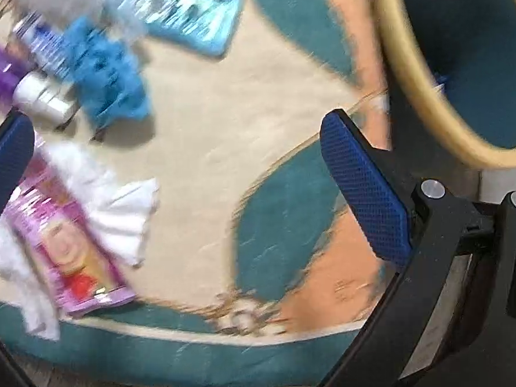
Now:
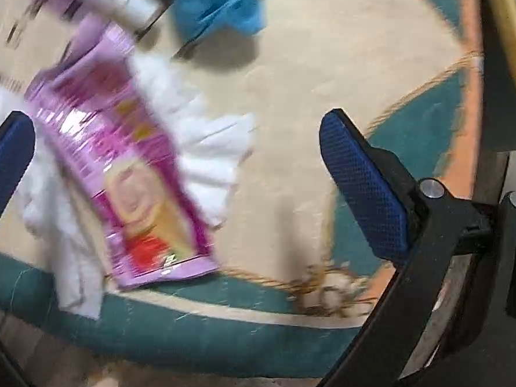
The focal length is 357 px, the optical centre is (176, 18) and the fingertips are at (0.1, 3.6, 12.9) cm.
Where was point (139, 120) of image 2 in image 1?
[59, 192]
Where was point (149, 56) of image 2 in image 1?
[70, 142]
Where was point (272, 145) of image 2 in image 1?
[173, 201]
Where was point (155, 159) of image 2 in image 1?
[76, 218]
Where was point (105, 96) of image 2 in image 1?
[35, 176]
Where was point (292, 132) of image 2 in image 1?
[190, 189]
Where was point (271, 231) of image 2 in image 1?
[181, 268]
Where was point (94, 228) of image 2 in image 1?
[41, 270]
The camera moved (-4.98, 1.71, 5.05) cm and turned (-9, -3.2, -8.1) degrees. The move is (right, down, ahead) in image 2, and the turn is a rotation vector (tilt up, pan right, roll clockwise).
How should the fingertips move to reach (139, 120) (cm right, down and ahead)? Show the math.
Same point in image 1: (59, 192)
Lens distortion: too large to triangulate
Depth ≈ 13.5 cm
Right of the camera = (x - centre x) × depth / focal length = (139 - 176) × 13.5 / 357 = -1.4 cm
Down from the camera = (y - centre y) × depth / focal length = (120 - 18) × 13.5 / 357 = 3.9 cm
Offset = (right, down, depth) - fingertips = (-1.4, 3.9, 13.5) - (0.1, 3.6, 12.9) = (-1.5, 0.3, 0.6) cm
Between the fingers? yes
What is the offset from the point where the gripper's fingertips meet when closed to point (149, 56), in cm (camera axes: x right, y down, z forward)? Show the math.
Same point in image 1: (70, 142)
Lens distortion: too large to triangulate
Depth ≈ 16.0 cm
Right of the camera = (x - centre x) × depth / focal length = (149 - 176) × 16.0 / 357 = -1.2 cm
Down from the camera = (y - centre y) × depth / focal length = (56 - 18) × 16.0 / 357 = 1.7 cm
Offset = (right, down, depth) - fingertips = (-1.2, 1.7, 16.0) - (0.1, 3.6, 12.9) = (-1.3, -1.9, 3.1) cm
Between the fingers? no
